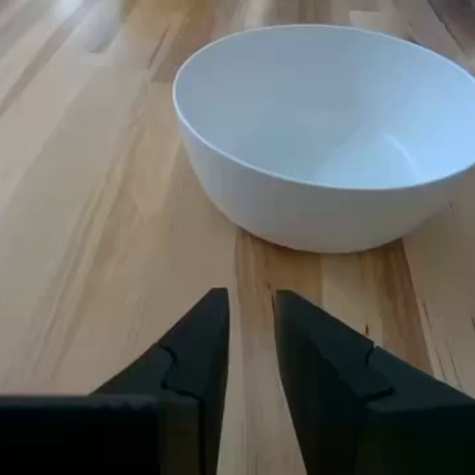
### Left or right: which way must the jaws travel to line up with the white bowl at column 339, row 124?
right

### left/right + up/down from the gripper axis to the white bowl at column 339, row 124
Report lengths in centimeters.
right 6.8, up 3.3

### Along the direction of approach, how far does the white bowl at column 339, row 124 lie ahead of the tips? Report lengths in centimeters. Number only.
18.6

